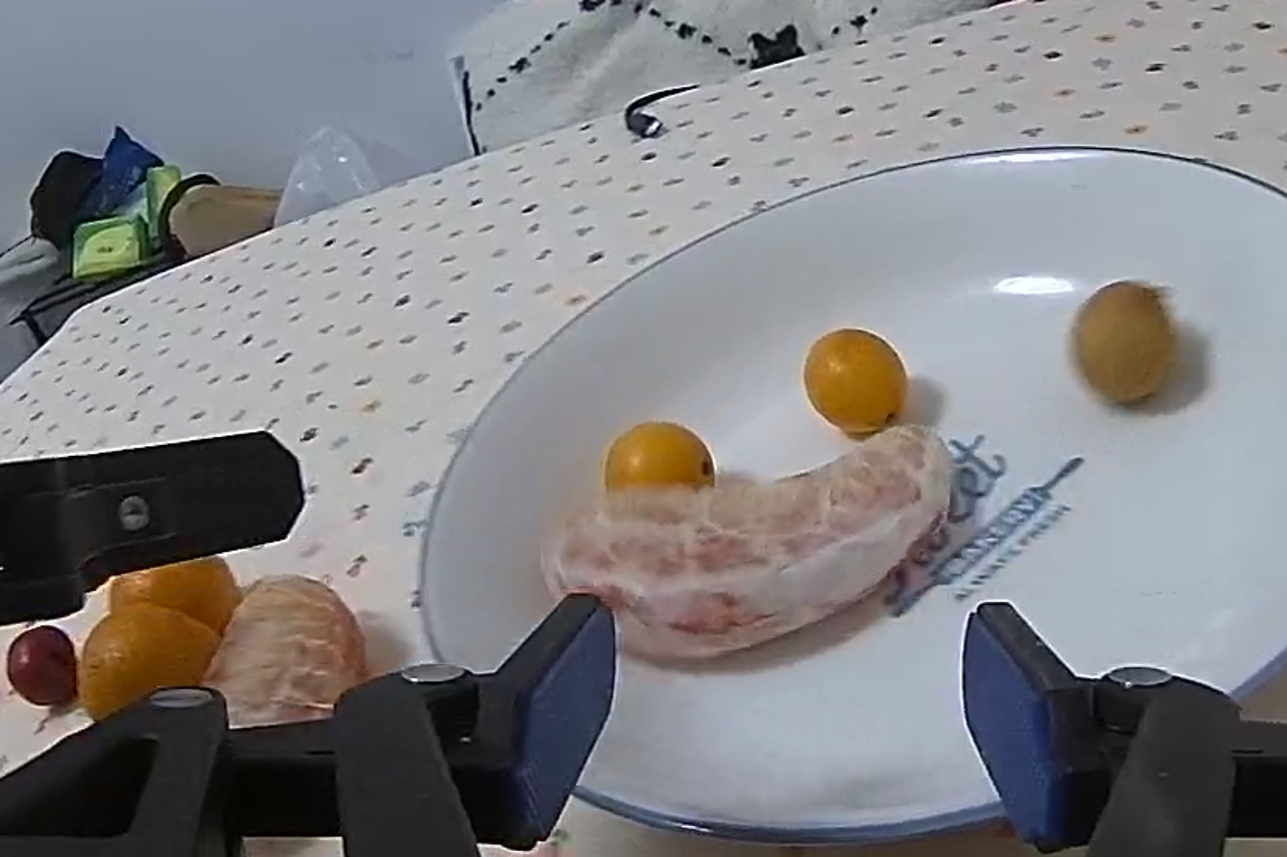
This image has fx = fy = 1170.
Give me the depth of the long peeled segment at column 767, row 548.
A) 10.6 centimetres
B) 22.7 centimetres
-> B
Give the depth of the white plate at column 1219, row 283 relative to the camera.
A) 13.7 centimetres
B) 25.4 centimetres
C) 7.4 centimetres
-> B
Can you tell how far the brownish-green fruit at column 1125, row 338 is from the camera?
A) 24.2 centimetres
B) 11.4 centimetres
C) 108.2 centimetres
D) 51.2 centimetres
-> A
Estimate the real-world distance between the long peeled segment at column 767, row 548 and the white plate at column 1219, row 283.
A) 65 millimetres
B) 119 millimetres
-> B
